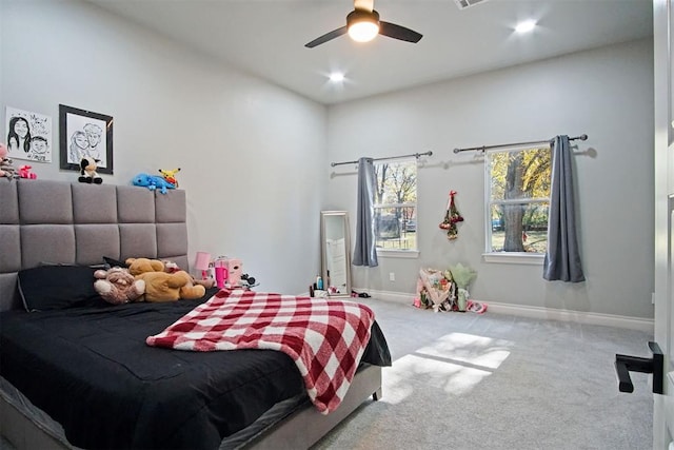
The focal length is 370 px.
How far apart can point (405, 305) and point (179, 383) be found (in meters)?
4.11

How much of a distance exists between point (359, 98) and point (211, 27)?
8.40ft

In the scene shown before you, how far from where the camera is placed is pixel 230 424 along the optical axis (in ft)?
4.42

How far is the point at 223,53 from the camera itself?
13.4 ft

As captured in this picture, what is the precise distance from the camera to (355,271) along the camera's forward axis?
5.75m

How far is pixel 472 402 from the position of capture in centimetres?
237

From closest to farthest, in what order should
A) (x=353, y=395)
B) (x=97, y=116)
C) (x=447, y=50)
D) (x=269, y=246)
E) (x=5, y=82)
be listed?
1. (x=353, y=395)
2. (x=5, y=82)
3. (x=97, y=116)
4. (x=447, y=50)
5. (x=269, y=246)

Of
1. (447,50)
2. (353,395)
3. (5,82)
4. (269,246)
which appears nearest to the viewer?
(353,395)

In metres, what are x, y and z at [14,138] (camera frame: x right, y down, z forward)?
(-2.32, -0.62, 2.69)

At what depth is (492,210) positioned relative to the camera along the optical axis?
15.4ft

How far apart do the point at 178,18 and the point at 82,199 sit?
1.84m

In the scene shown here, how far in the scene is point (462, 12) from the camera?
10.8 ft

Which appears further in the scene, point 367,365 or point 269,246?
point 269,246

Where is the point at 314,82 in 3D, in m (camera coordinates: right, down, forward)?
(-0.30, -1.88, 4.95)

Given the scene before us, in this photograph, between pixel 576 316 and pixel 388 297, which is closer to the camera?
pixel 576 316

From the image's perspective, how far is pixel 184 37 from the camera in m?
3.76

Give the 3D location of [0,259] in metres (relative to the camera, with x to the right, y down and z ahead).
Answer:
(-2.21, 0.23, 2.46)

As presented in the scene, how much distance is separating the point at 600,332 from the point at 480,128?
2621mm

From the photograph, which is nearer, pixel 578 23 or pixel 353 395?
pixel 353 395

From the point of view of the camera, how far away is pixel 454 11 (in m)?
3.29

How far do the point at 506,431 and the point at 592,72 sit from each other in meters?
3.88

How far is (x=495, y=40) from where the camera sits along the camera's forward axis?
3.84 metres

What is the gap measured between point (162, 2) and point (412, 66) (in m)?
2.71
